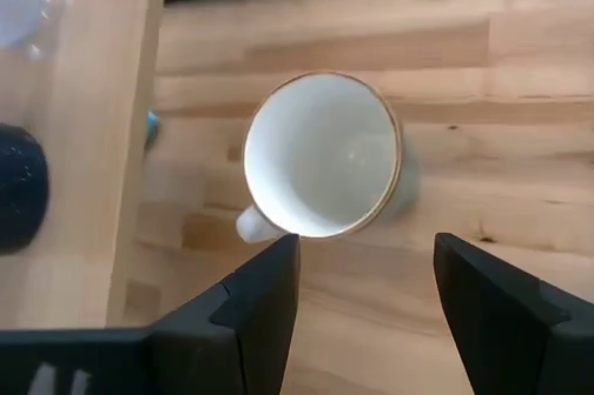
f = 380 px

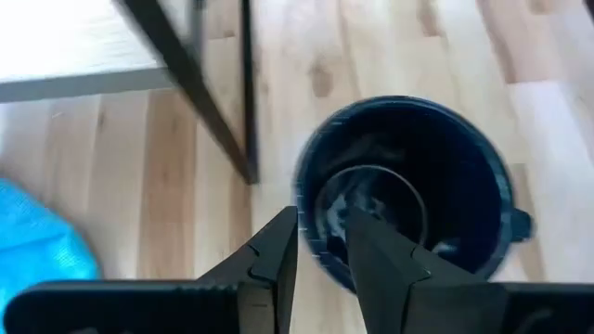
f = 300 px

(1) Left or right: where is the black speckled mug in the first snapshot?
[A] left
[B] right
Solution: A
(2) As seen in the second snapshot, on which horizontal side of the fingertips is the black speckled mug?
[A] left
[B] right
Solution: B
